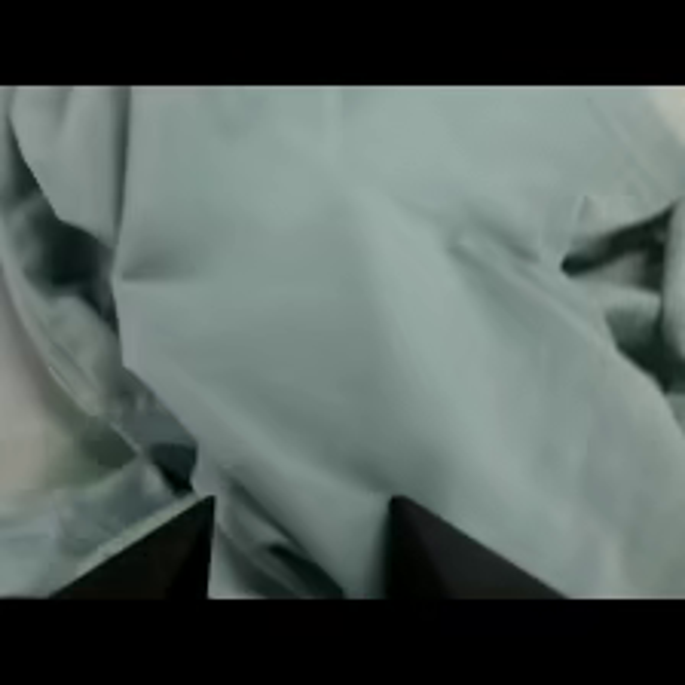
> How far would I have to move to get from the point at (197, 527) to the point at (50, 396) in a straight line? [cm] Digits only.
7.9
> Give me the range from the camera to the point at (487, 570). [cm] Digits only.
14.1
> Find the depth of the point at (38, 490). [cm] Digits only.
21.7
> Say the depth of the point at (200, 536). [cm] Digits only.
17.0
